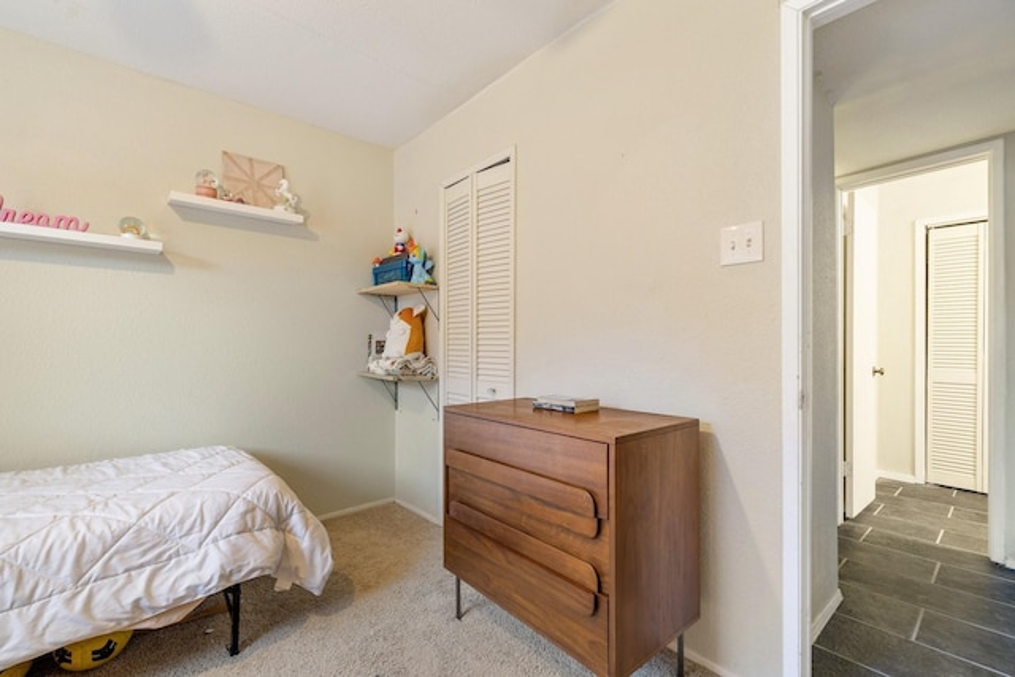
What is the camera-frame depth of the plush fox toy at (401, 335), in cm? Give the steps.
Opposite edges: (404, 307), (404, 356)
Real span parallel to the image plane ~ 31.4 cm
Apparent span = 356 - 307 = 49 px
Focal length ~ 450 px
Distance = focal length * real span / apparent span = 450 * 31.4 / 49 = 288.4 cm
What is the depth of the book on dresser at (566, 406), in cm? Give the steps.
Opposite edges: (532, 402), (599, 407)
Real span parallel to the image plane ~ 24.8 cm
Apparent span = sqrt((599 - 532)**2 + (407 - 402)**2) = 67 px
Distance = focal length * real span / apparent span = 450 * 24.8 / 67 = 166.6 cm
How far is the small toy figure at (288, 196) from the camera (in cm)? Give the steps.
Opposite edges: (287, 179), (287, 212)
Real span parallel to the image plane ~ 19.8 cm
Apparent span = 212 - 179 = 33 px
Distance = focal length * real span / apparent span = 450 * 19.8 / 33 = 270.0 cm
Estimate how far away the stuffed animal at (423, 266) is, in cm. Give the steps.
Opposite edges: (418, 244), (420, 283)
Real span parallel to the image plane ~ 24.2 cm
Apparent span = sqrt((420 - 418)**2 + (283 - 244)**2) = 39 px
Distance = focal length * real span / apparent span = 450 * 24.2 / 39 = 279.2 cm
